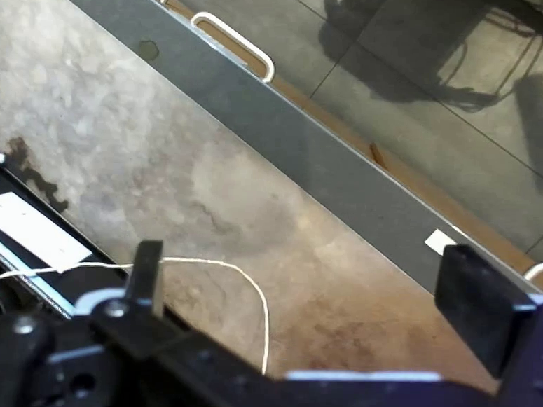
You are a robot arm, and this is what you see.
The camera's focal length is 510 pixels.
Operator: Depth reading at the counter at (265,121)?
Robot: 0.42 m.
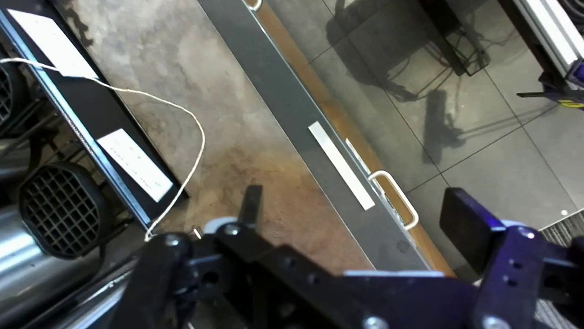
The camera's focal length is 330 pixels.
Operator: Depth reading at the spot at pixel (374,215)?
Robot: 0.42 m.
